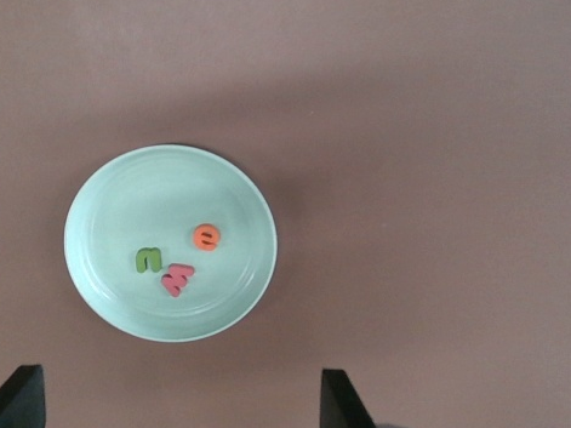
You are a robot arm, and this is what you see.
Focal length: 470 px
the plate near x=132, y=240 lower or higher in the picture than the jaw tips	higher
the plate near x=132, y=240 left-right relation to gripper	left
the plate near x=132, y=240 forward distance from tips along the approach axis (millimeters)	299
